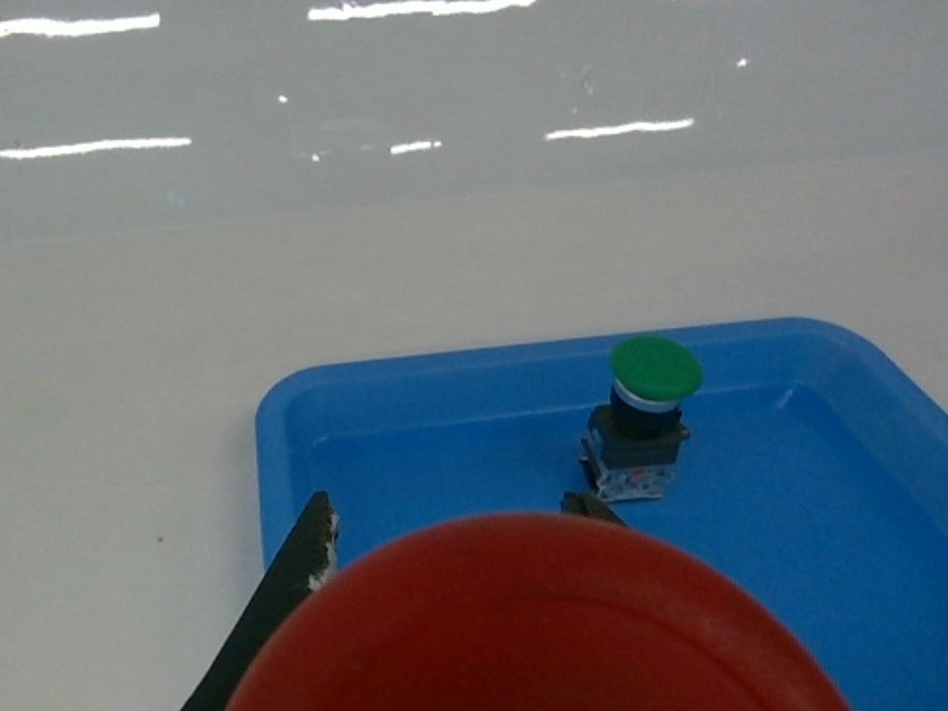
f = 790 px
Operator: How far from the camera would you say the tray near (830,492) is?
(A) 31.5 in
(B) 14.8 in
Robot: B
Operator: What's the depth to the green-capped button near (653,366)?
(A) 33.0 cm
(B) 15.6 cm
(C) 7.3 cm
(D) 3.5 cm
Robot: A
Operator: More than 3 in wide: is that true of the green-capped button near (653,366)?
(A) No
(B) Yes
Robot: A
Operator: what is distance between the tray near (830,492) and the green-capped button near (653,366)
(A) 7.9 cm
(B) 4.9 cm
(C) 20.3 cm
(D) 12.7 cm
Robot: D
